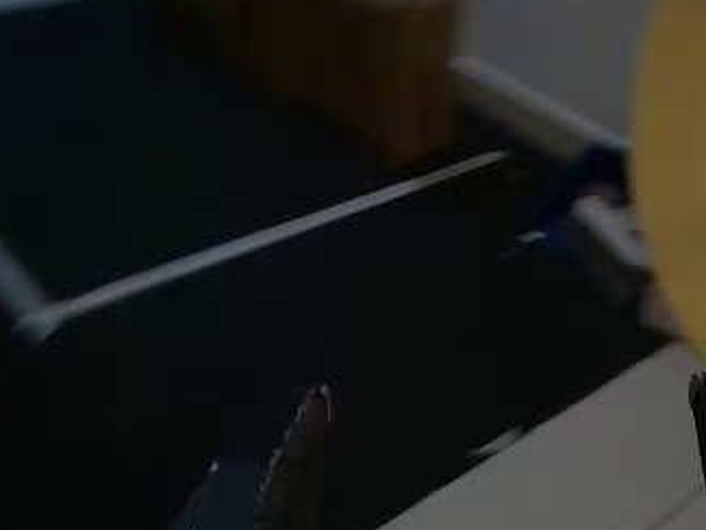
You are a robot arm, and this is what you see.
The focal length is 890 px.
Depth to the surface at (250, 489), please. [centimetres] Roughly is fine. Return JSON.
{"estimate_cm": 8}

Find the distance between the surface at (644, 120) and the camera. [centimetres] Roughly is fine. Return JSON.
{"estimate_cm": 28}

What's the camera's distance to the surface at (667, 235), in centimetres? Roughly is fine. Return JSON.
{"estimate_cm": 27}

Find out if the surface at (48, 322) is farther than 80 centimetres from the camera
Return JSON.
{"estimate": true}

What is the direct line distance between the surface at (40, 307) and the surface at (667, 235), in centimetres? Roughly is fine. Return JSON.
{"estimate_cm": 117}

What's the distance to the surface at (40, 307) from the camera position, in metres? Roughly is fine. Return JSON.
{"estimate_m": 1.31}

